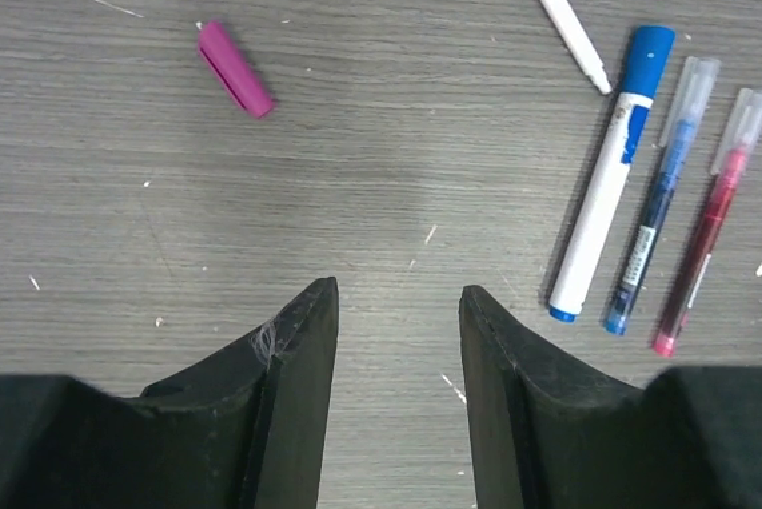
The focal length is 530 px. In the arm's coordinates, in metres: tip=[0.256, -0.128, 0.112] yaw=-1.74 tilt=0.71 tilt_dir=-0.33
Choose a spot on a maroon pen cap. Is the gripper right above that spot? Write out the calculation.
Maroon pen cap: at (218, 48)
Where the gripper would land: (366, 224)
Error right in the picture ≈ -0.062 m
Error up in the picture ≈ 0.077 m
Picture right, in the arm's axes = (cos(yaw), sin(yaw)) = (cos(-1.74), sin(-1.74)) = (-0.168, -0.986)
Picture up, in the arm's axes = (-sin(yaw), cos(yaw)) = (0.986, -0.168)
Move = error right × picture right + error up × picture up = -0.062 × (-0.168, -0.986) + 0.077 × (0.986, -0.168) = (0.086, 0.048) m
New position = tip + move = (0.256, -0.128) + (0.086, 0.048) = (0.342, -0.080) m
Length of the move = √(0.086² + 0.048²) = 0.098 m
Lined up (within 0.02 m)? 0.098 ≥ 0.02, so no
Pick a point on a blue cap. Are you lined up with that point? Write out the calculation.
Blue cap: at (650, 48)
Where the gripper would land: (366, 224)
Error right in the picture ≈ 0.127 m
Error up in the picture ≈ 0.082 m
Picture right, in the arm's axes = (cos(yaw), sin(yaw)) = (cos(-1.74), sin(-1.74)) = (-0.168, -0.986)
Picture up, in the arm's axes = (-sin(yaw), cos(yaw)) = (0.986, -0.168)
Move = error right × picture right + error up × picture up = 0.127 × (-0.168, -0.986) + 0.082 × (0.986, -0.168) = (0.060, -0.139) m
New position = tip + move = (0.256, -0.128) + (0.060, -0.139) = (0.316, -0.267) m
Length of the move = √(0.060² + (-0.139)²) = 0.151 m
Lined up (within 0.02 m)? 0.151 ≥ 0.02, so no
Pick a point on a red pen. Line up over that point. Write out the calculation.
Red pen: at (751, 108)
Where the gripper would land: (366, 224)
Error right in the picture ≈ 0.186 m
Error up in the picture ≈ 0.056 m
Picture right, in the arm's axes = (cos(yaw), sin(yaw)) = (cos(-1.74), sin(-1.74)) = (-0.168, -0.986)
Picture up, in the arm's axes = (-sin(yaw), cos(yaw)) = (0.986, -0.168)
Move = error right × picture right + error up × picture up = 0.186 × (-0.168, -0.986) + 0.056 × (0.986, -0.168) = (0.024, -0.193) m
New position = tip + move = (0.256, -0.128) + (0.024, -0.193) = (0.280, -0.321) m
Length of the move = √(0.024² + (-0.193)²) = 0.194 m
Lined up before moving (within 0.02 m)? 0.194 ≥ 0.02, so no
